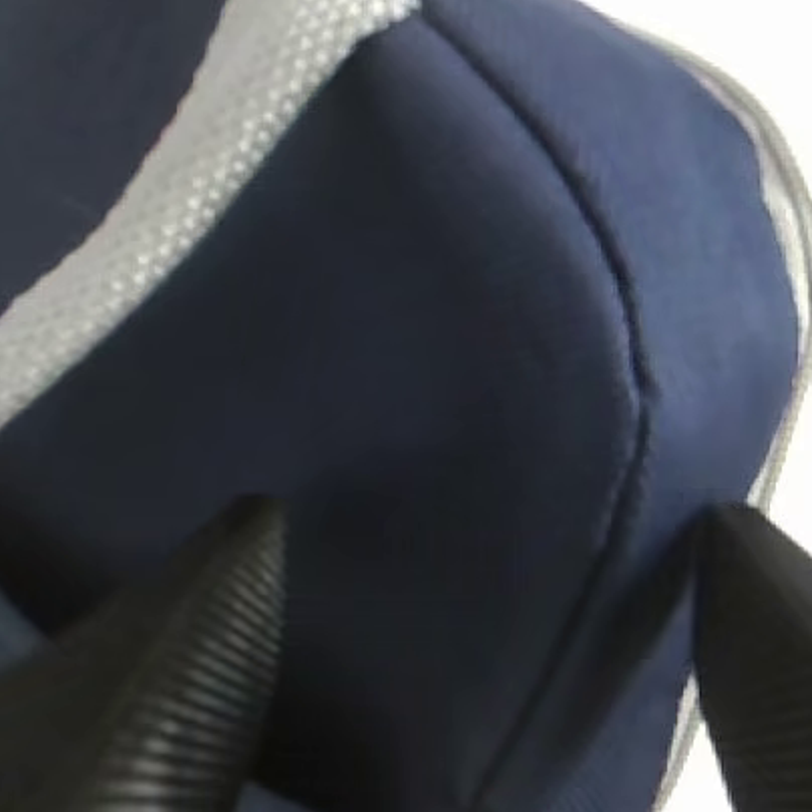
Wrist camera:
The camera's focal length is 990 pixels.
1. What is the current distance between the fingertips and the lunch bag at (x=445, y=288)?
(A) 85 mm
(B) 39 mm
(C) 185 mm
(B)
